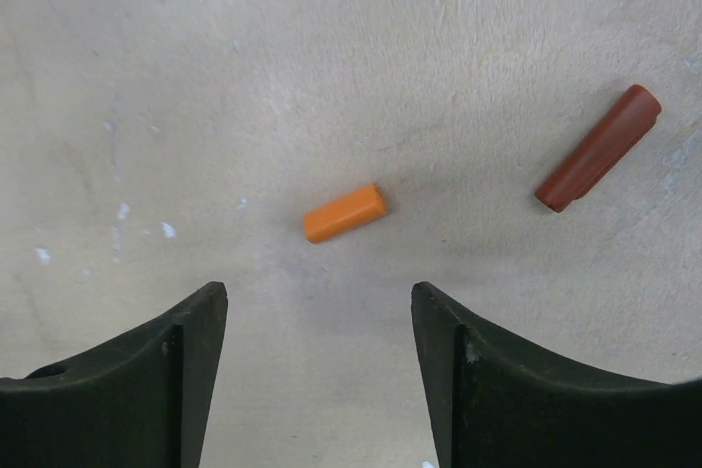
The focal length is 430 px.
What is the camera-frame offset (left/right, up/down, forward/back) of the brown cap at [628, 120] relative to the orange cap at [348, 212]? Right: 8 centimetres, up: 3 centimetres, back: 3 centimetres
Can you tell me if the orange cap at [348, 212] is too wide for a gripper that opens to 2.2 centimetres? No
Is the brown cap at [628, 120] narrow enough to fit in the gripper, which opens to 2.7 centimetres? Yes
